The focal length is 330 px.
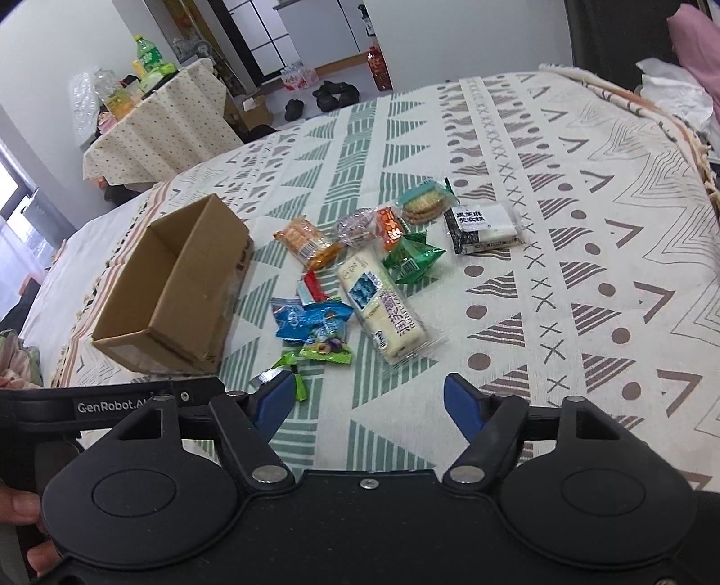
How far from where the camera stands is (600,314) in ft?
0.730

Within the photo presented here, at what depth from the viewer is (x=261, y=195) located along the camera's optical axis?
0.526 metres

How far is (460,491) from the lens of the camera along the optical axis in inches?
2.02

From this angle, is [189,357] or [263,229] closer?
[189,357]

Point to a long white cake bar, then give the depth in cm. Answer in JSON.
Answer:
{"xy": [385, 306], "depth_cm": 26.9}

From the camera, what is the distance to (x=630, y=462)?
0.155 feet

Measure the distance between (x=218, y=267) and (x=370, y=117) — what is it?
406 mm

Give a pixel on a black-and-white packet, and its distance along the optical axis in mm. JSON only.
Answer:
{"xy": [484, 225], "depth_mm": 288}

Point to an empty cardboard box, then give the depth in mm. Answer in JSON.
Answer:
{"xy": [180, 288], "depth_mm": 288}

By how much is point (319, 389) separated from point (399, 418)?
0.077 m

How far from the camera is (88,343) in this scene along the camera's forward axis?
0.477 metres

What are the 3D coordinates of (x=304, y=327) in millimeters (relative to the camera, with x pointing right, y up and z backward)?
(-58, -29, -298)

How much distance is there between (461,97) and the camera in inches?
19.60

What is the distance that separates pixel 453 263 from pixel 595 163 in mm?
230

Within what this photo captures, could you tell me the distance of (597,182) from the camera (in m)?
0.296

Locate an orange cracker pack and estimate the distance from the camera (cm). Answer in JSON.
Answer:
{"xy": [306, 243], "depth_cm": 36.5}

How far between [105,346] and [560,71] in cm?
83.7

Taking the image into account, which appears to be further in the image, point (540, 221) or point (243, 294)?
point (243, 294)

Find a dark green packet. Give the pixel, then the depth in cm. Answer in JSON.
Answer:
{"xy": [410, 259], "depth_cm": 29.0}

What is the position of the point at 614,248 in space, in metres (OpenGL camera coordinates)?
(0.227, 0.044, -0.248)

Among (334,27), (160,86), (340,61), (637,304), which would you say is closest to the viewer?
(637,304)

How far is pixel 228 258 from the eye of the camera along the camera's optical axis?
360 millimetres
